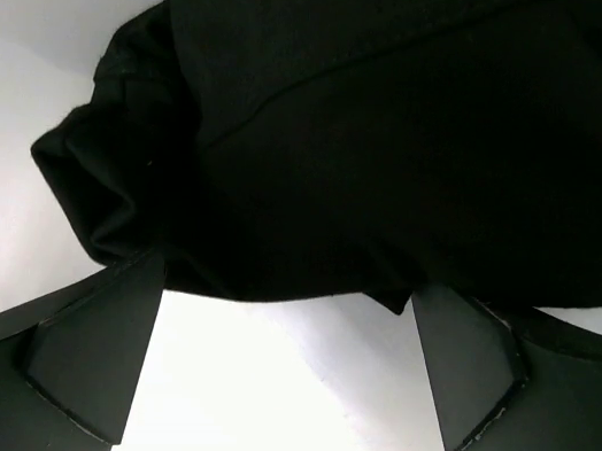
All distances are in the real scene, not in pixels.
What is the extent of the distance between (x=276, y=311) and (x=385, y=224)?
0.087 meters

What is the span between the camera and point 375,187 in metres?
0.125

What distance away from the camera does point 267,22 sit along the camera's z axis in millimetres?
130

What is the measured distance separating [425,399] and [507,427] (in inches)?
3.73

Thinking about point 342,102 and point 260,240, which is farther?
point 260,240

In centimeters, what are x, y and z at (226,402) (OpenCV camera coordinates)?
(-3.9, 9.4, 24.3)

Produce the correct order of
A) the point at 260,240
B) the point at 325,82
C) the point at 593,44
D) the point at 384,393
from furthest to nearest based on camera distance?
the point at 384,393, the point at 260,240, the point at 325,82, the point at 593,44

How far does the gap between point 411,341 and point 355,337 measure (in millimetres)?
24

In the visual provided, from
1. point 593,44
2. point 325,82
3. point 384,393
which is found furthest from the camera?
point 384,393

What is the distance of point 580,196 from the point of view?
0.104 metres

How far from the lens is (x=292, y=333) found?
19.8 centimetres

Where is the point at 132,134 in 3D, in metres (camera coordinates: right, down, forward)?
(-0.056, -0.030, 0.149)

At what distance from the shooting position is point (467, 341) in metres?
0.100

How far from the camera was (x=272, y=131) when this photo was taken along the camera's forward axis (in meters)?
0.136

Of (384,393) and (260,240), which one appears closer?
(260,240)

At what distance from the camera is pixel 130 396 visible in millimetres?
126

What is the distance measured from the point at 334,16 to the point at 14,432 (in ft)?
0.372

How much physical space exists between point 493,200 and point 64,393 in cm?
10.6

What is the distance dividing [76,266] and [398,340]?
0.667 feet

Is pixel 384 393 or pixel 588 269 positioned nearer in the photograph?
pixel 588 269

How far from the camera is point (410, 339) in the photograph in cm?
16.5

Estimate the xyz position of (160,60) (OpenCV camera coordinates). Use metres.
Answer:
(-0.051, -0.060, 0.161)

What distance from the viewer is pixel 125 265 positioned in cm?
12.7
